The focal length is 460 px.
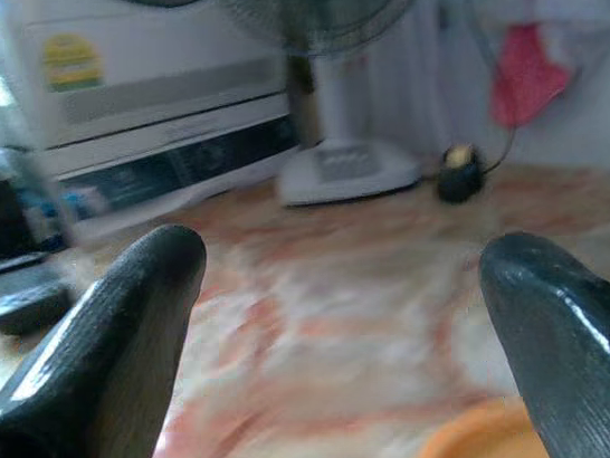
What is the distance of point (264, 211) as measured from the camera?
2.412ft

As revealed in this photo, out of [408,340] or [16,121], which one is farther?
[16,121]

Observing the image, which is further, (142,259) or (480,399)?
(480,399)

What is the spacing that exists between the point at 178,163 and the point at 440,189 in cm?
52.3

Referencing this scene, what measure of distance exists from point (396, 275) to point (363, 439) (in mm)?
214

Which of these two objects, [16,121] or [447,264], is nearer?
[447,264]

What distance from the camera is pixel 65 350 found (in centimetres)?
6.1

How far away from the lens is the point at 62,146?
787 millimetres

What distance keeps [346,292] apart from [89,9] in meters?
0.63

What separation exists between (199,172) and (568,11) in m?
0.69

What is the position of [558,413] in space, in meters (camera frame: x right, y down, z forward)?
(0.041, 0.030, 0.073)

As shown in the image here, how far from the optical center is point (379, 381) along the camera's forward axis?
0.33 meters

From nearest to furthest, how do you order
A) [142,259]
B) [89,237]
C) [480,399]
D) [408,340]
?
[142,259]
[480,399]
[408,340]
[89,237]

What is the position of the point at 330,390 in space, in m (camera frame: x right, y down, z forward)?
(0.018, 0.119, 0.332)

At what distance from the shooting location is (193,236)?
0.333ft

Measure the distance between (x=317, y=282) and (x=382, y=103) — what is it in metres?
0.58

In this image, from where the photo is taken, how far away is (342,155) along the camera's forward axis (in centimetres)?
75.9

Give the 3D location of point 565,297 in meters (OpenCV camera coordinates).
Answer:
(0.041, 0.011, 0.070)

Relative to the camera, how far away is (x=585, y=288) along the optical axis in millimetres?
70

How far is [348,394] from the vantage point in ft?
1.06

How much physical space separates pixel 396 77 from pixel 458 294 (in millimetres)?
610

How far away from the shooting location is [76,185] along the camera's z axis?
0.80 meters

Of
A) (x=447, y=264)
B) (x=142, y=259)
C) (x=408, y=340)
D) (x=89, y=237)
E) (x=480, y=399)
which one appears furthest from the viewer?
(x=89, y=237)
